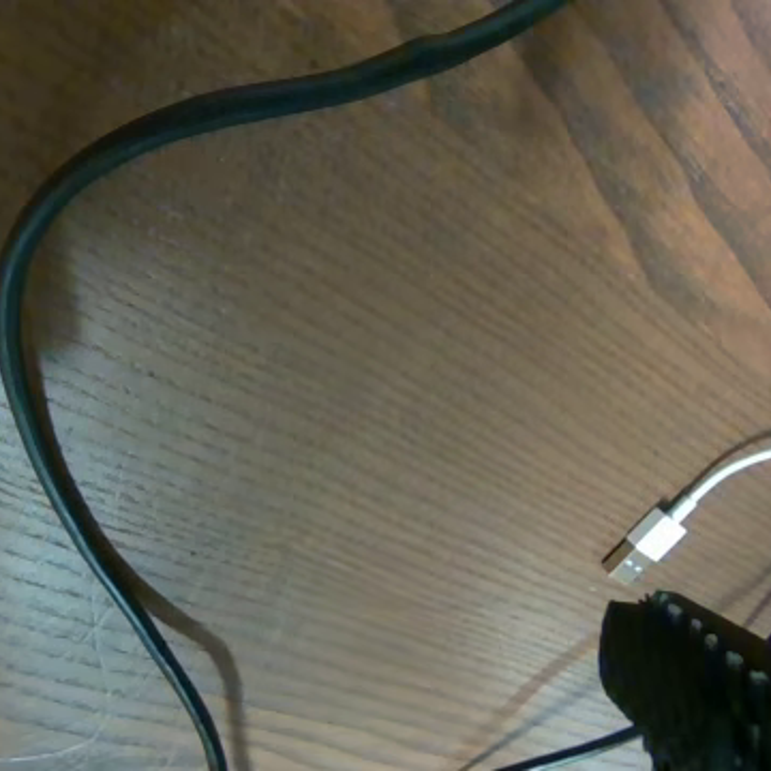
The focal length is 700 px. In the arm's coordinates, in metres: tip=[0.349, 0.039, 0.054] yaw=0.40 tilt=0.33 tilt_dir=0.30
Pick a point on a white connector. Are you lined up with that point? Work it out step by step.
White connector: at (658, 532)
Spot straight below the gripper: (197, 408)
Gap right in the picture ≈ 0.143 m
Gap up in the picture ≈ -0.068 m
Picture right, in the arm's axes = (cos(yaw), sin(yaw)) = (cos(0.40), sin(0.40)) = (0.921, 0.389)
Picture up, in the arm's axes = (-sin(yaw), cos(yaw)) = (-0.389, 0.921)
Move = gap right × picture right + gap up × picture up = 0.143 × (0.921, 0.389) + (-0.068) × (-0.389, 0.921) = (0.158, -0.007) m
Target = tip + move = (0.349, 0.039) + (0.158, -0.007) = (0.507, 0.032) m
Length of the move = √(0.158² + (-0.007)²) = 0.158 m
Lined up (within 0.02 m)? 0.158 ≥ 0.02, so no
